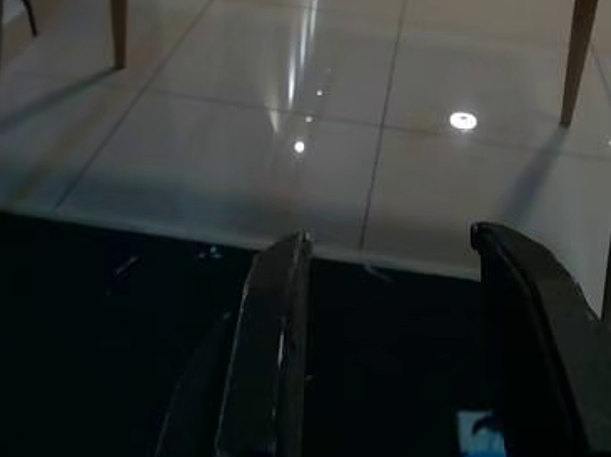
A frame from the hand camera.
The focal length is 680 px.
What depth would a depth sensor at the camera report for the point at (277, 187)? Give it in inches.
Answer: I'd say 48.1 inches.
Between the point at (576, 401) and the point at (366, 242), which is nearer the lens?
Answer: That's the point at (576, 401).
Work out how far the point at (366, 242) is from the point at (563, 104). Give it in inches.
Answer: 22.9 inches
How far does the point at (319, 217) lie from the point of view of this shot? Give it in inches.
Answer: Depth: 45.9 inches.
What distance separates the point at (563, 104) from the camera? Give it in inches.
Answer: Roughly 54.4 inches from the viewpoint.
